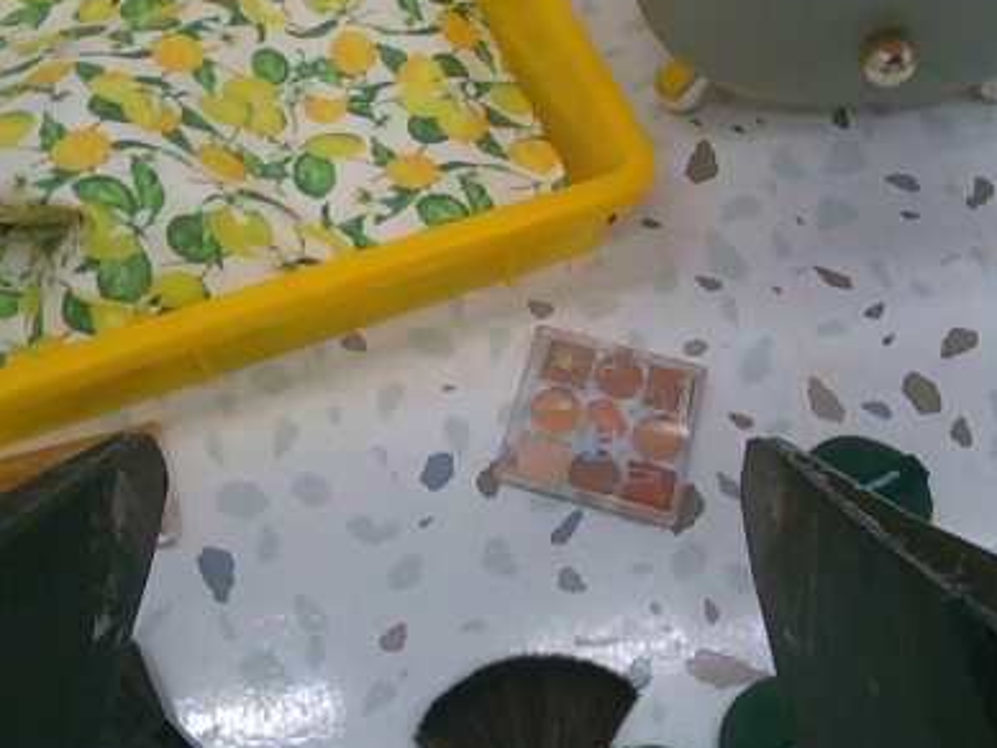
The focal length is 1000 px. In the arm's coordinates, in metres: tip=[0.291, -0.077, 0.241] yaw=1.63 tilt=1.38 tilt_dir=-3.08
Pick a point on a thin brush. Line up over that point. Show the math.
Thin brush: pixel (521, 733)
Spot straight below the gripper: (481, 700)
Gap right in the image ≈ 0.013 m
Gap up in the image ≈ -0.010 m
Image right, in the arm's axes = (cos(yaw), sin(yaw)) = (cos(1.63), sin(1.63)) = (-0.059, 0.998)
Image up, in the arm's axes = (-sin(yaw), cos(yaw)) = (-0.998, -0.059)
Move = gap right × image right + gap up × image up = 0.013 × (-0.059, 0.998) + (-0.010) × (-0.998, -0.059) = (0.009, 0.014) m
Goal = tip + move = (0.291, -0.077) + (0.009, 0.014) = (0.300, -0.063) m
Distance to move = √(0.009² + 0.014²) = 0.017 m
Lined up already (within 0.02 m)? 0.017 < 0.02, so yes
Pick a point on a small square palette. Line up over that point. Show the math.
Small square palette: pixel (601, 434)
Spot straight below the gripper: (481, 700)
Gap right in the image ≈ 0.046 m
Gap up in the image ≈ 0.096 m
Image right, in the arm's axes = (cos(yaw), sin(yaw)) = (cos(1.63), sin(1.63)) = (-0.059, 0.998)
Image up, in the arm's axes = (-sin(yaw), cos(yaw)) = (-0.998, -0.059)
Move = gap right × image right + gap up × image up = 0.046 × (-0.059, 0.998) + 0.096 × (-0.998, -0.059) = (-0.099, 0.040) m
Goal = tip + move = (0.291, -0.077) + (-0.099, 0.040) = (0.192, -0.037) m
Distance to move = √((-0.099)² + 0.040²) = 0.107 m
Lined up already (within 0.02 m)? 0.107 ≥ 0.02, so no
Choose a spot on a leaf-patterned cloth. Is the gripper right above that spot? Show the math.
Leaf-patterned cloth: pixel (60, 152)
Spot straight below the gripper: (481, 700)
Gap right in the image ≈ -0.157 m
Gap up in the image ≈ 0.182 m
Image right, in the arm's axes = (cos(yaw), sin(yaw)) = (cos(1.63), sin(1.63)) = (-0.059, 0.998)
Image up, in the arm's axes = (-sin(yaw), cos(yaw)) = (-0.998, -0.059)
Move = gap right × image right + gap up × image up = -0.157 × (-0.059, 0.998) + 0.182 × (-0.998, -0.059) = (-0.172, -0.167) m
Goal = tip + move = (0.291, -0.077) + (-0.172, -0.167) = (0.119, -0.244) m
Distance to move = √((-0.172)² + (-0.167)²) = 0.240 m
Lined up (within 0.02 m)? 0.240 ≥ 0.02, so no
